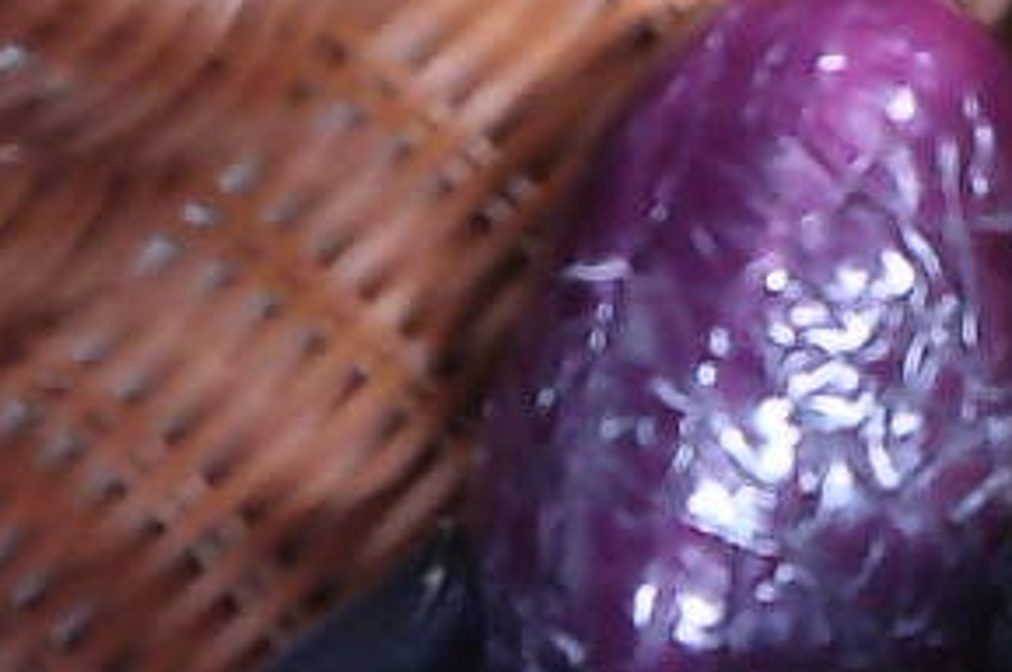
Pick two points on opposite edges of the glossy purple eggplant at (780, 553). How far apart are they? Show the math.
Physical size ≈ 3.4 cm
Endpoints: (473, 500), (984, 589)
Size in pixels = √((984 - 473)² + (589 - 500)²) = 519 px
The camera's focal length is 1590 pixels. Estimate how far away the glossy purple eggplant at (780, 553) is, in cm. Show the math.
Distance from the camera = focal length · physical size / size in pixels = 1590 · 3.4 / 519 = 10.4 cm
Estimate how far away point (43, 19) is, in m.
0.118
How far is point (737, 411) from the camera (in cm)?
9.6
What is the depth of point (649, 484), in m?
0.097
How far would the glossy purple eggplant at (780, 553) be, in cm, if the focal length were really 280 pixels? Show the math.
Distance from the camera = focal length · physical size / size in pixels = 280 · 3.4 / 519 = 1.8 cm
